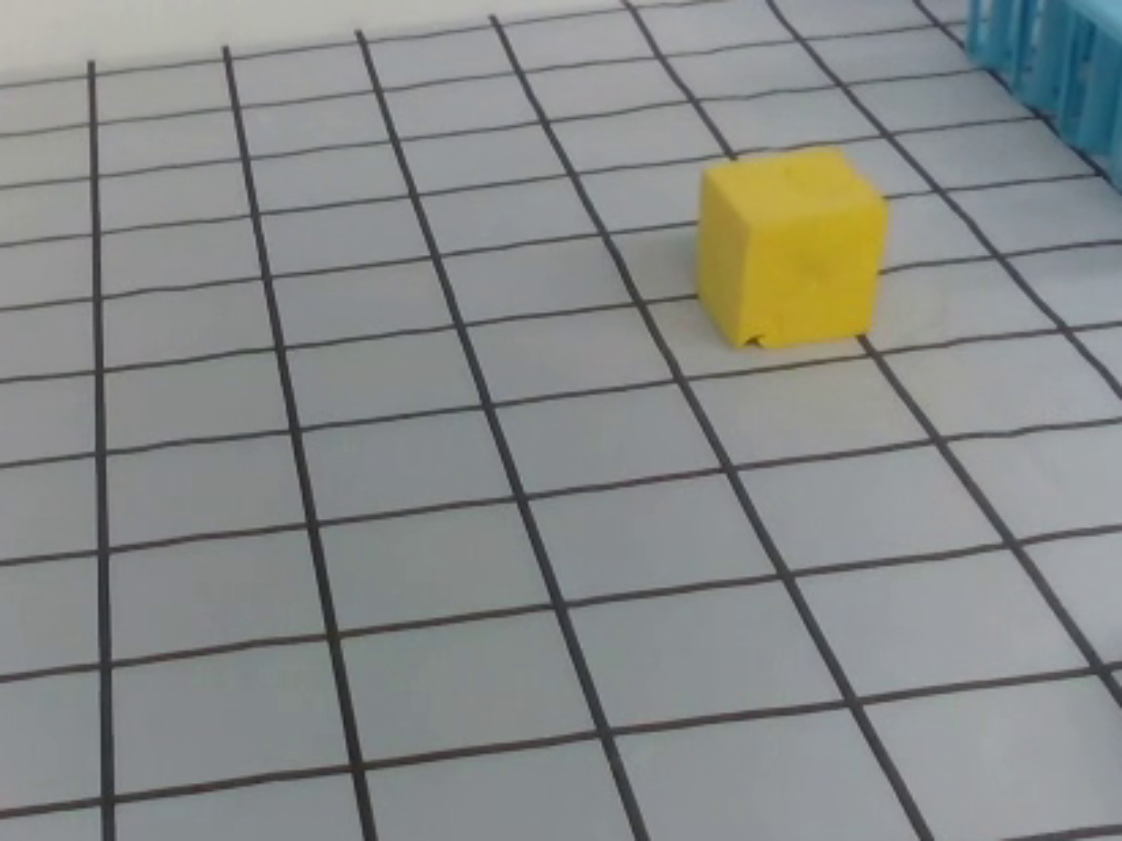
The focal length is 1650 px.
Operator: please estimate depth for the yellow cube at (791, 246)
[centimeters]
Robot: It's 43.0 centimeters away.
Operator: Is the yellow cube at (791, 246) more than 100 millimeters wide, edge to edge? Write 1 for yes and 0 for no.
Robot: 0
